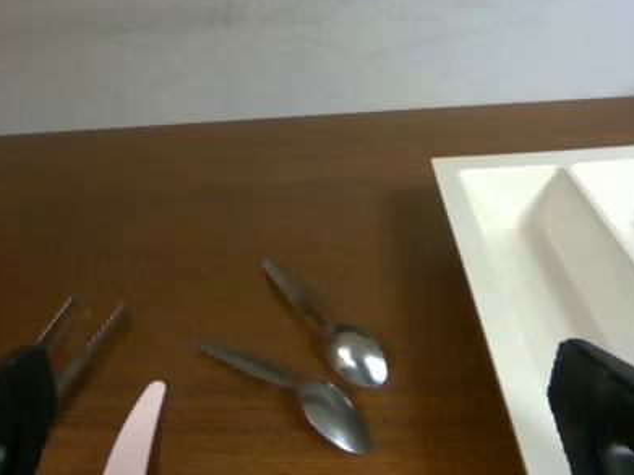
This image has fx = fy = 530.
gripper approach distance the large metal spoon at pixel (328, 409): 12 centimeters
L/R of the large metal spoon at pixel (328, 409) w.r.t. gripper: Right
